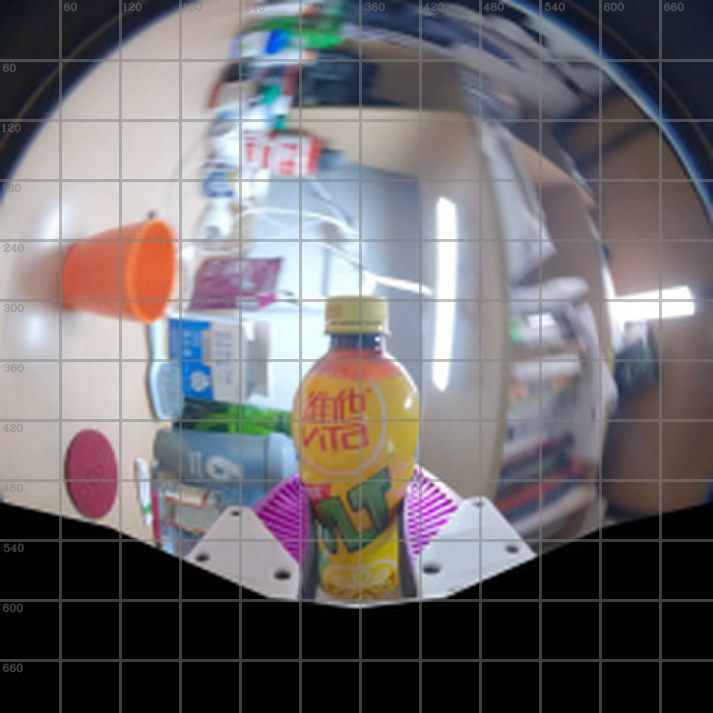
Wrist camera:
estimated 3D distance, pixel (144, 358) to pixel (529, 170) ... 861mm
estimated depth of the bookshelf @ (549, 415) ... 380mm
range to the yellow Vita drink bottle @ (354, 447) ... 89mm
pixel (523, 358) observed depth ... 358mm
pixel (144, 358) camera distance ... 281mm
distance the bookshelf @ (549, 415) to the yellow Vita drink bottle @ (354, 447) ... 441mm
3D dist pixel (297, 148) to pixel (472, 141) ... 342mm
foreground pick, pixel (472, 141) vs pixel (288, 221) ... Pixel (472, 141)
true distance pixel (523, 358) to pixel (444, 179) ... 390mm
